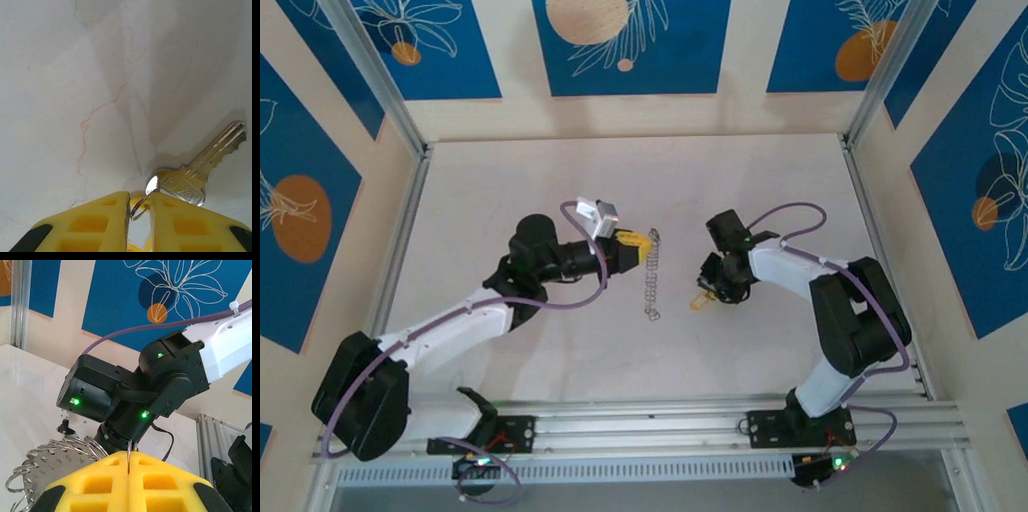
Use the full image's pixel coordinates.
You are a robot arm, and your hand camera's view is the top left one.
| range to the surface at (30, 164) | 0.125 m |
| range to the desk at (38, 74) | 0.097 m |
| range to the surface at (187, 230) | 0.071 m |
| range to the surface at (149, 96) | 0.083 m |
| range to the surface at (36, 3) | 0.084 m |
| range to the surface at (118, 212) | 0.073 m |
